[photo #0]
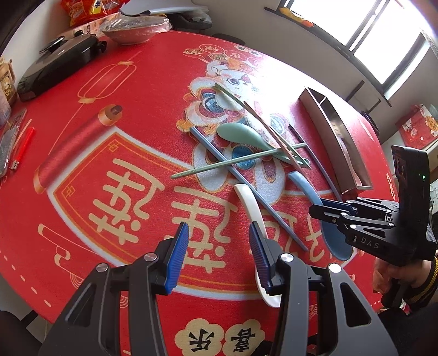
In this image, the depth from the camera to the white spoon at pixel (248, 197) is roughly 17.8cm.
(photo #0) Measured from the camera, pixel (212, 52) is 35.5cm away.
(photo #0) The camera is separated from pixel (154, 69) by 26.5cm.
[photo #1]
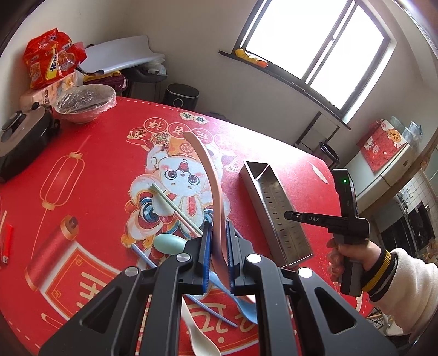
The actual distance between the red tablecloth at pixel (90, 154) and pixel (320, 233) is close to 65.1cm.
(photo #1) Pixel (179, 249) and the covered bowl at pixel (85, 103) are 43.9cm apart.
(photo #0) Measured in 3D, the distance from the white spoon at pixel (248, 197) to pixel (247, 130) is 9.5cm.
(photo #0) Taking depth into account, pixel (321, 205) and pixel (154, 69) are 36.8cm apart.
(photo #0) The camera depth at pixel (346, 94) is 105.4cm.
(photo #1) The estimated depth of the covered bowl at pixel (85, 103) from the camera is 31.1cm.
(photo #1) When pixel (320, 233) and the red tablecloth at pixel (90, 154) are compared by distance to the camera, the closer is the red tablecloth at pixel (90, 154).
